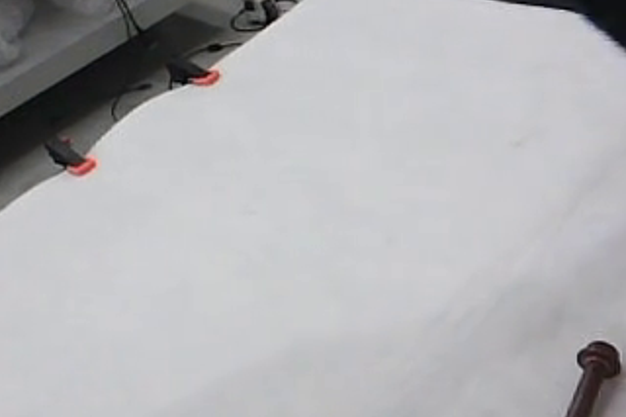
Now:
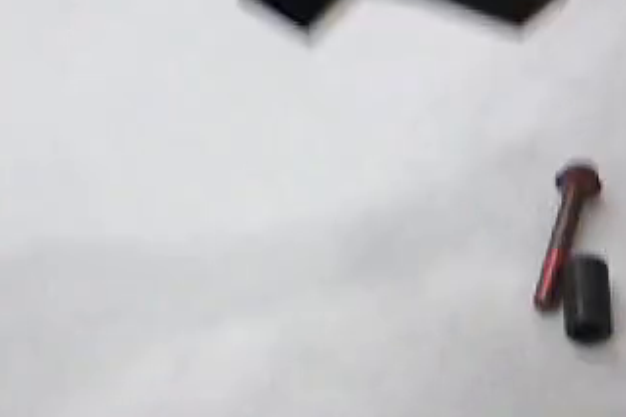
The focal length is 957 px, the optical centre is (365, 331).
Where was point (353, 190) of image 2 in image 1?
[382, 379]
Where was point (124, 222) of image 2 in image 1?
out of view
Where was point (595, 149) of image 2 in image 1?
[611, 331]
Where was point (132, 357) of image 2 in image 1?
out of view
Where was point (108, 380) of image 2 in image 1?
out of view
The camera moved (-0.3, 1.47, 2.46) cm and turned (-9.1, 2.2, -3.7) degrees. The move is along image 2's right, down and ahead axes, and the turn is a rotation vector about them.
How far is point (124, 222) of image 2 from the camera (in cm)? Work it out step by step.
In image 1: out of view, so can't triangulate
Estimated depth ≈ 46.9 cm
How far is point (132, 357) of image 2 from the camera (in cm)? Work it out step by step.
In image 1: out of view, so can't triangulate
Estimated depth ≈ 41.4 cm
